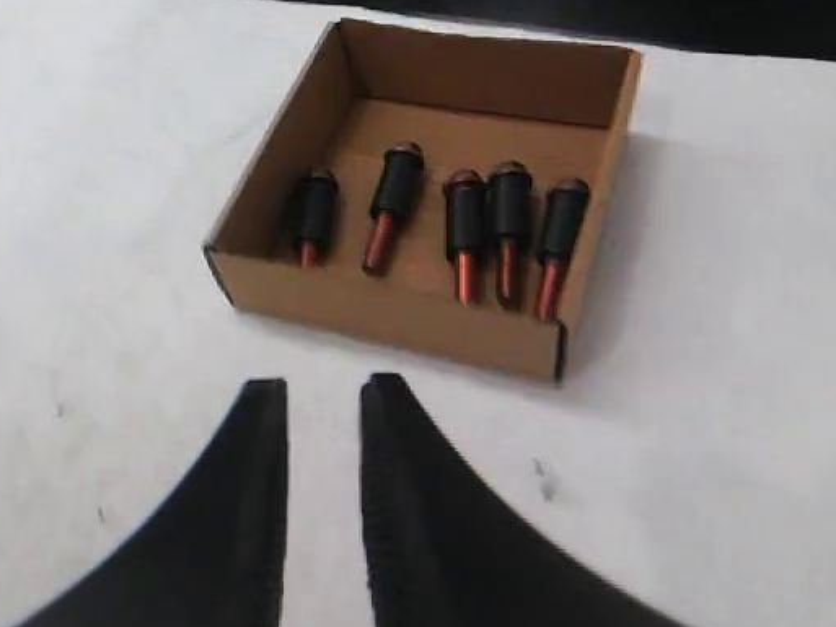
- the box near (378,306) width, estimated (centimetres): 15
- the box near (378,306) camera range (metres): 0.32
